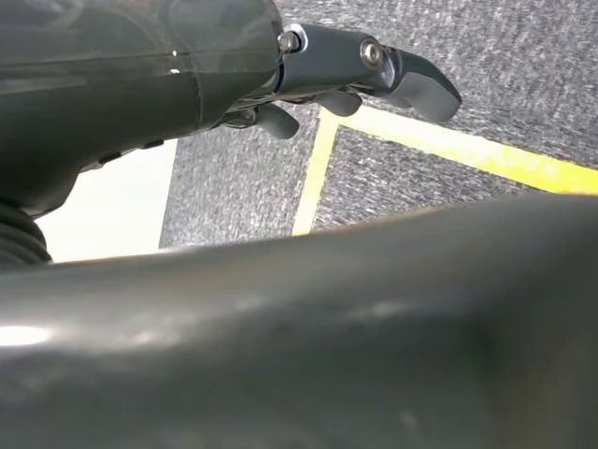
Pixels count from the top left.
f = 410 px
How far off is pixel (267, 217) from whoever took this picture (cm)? It's 82 cm away.
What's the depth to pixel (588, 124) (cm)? 46 cm.
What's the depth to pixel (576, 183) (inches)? I'd say 18 in.
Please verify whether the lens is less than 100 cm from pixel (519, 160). Yes.
